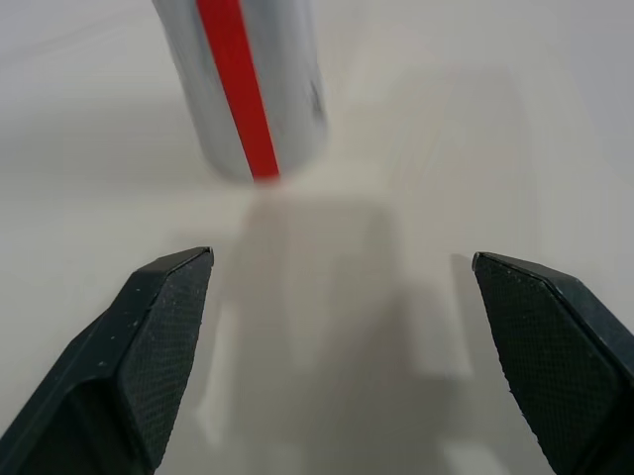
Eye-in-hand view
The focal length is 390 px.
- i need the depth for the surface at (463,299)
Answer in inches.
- 4.6 in
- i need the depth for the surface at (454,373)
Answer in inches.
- 4.2 in
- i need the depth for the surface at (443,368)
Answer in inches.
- 4.2 in
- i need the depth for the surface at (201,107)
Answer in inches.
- 5.5 in
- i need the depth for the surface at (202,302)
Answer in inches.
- 3.7 in
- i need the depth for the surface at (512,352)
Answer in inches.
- 3.3 in
